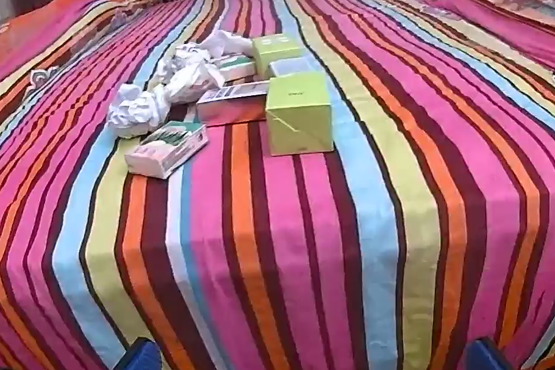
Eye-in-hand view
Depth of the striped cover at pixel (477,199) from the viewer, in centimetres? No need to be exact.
approx. 30 cm
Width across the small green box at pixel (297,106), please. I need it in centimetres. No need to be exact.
approx. 6 cm
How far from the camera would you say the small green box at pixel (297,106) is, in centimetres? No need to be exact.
approx. 30 cm
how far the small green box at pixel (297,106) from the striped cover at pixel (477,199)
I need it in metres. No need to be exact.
approx. 0.17 m
